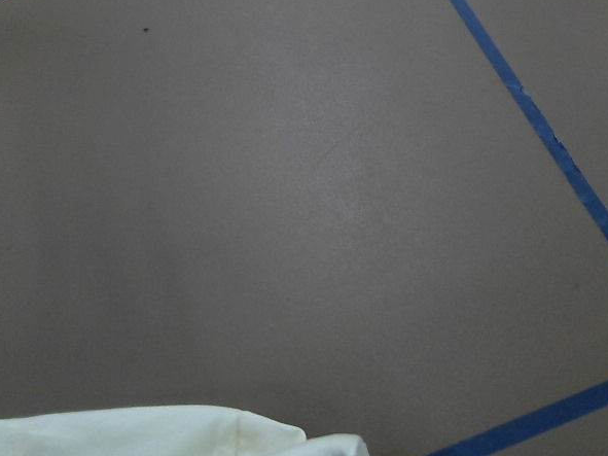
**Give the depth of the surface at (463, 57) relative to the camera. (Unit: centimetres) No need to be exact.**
32

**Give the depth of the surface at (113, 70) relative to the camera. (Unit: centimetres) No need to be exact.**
33

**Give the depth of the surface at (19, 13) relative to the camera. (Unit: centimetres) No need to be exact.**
36

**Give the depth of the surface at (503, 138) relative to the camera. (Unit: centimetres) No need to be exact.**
29

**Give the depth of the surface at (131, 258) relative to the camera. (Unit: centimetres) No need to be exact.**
27

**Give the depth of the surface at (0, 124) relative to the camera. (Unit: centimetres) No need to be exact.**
32

